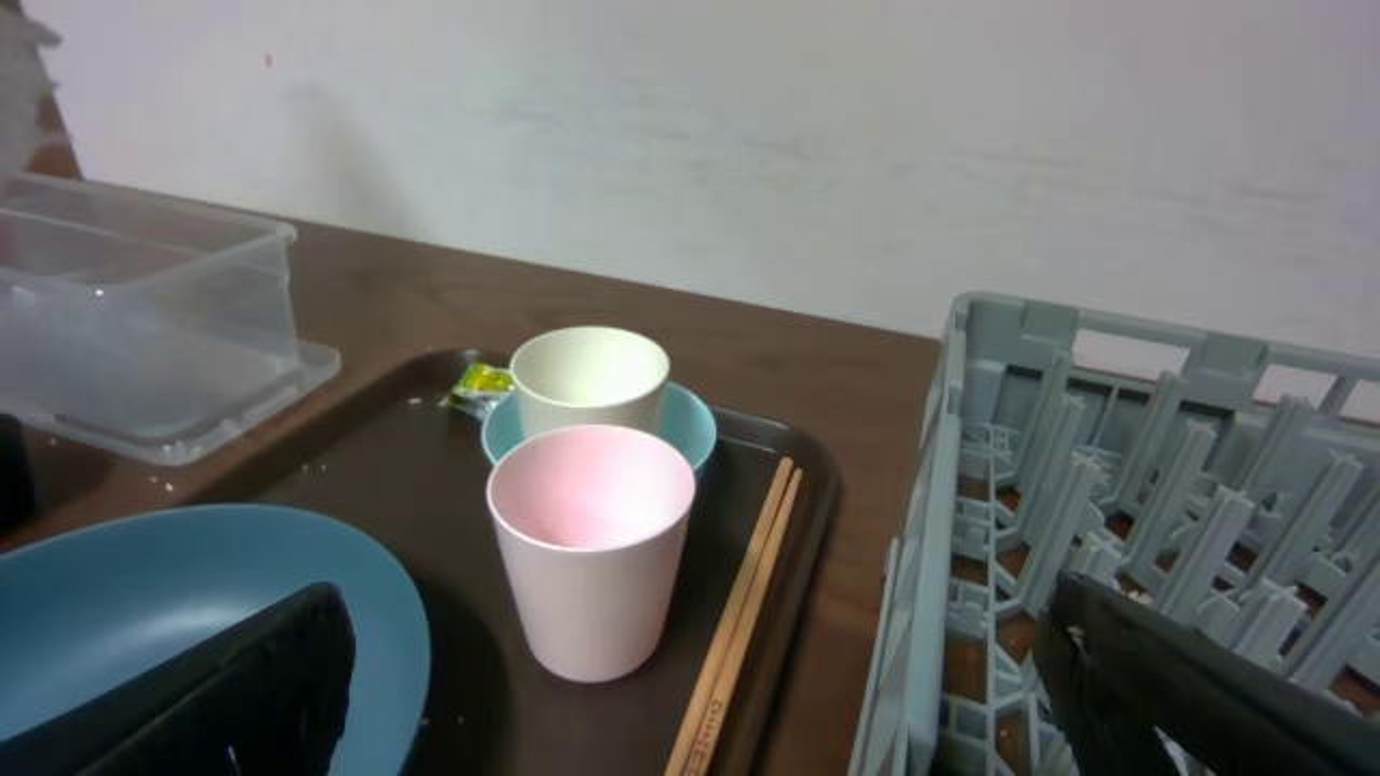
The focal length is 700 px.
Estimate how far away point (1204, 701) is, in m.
0.067
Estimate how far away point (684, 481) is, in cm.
26.2
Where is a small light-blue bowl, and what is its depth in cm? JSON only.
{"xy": [686, 417], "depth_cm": 38.0}
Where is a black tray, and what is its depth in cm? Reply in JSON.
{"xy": [380, 464], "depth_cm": 40.1}
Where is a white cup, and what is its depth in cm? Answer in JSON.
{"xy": [591, 369], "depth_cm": 35.7}
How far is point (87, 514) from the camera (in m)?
0.353
